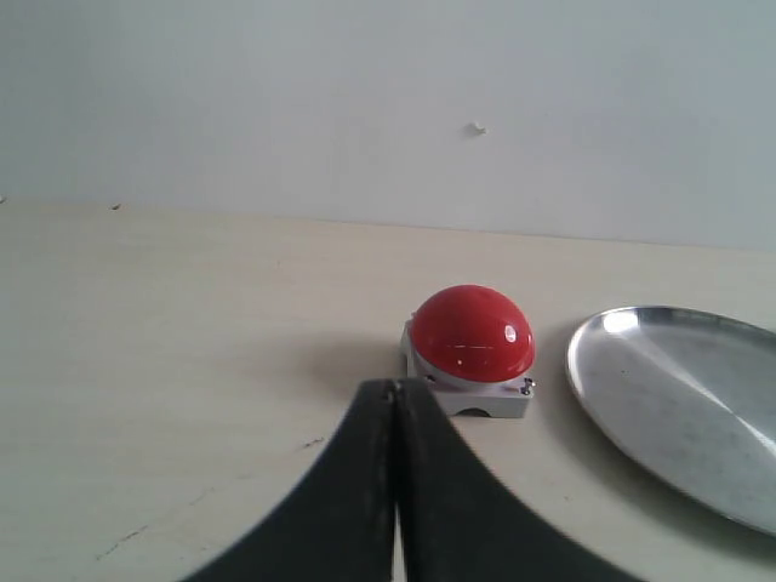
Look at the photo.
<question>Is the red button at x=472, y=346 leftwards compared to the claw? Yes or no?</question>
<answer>No</answer>
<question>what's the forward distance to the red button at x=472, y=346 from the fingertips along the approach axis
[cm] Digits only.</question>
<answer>24.5</answer>
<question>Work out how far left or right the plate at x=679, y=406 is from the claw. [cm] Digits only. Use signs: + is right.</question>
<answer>21.4</answer>
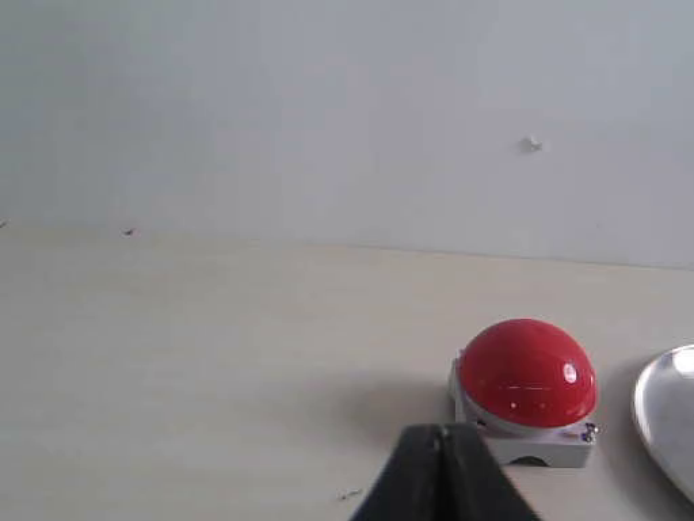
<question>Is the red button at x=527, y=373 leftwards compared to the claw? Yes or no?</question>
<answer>No</answer>
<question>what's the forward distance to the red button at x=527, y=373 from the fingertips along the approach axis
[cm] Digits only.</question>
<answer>25.0</answer>
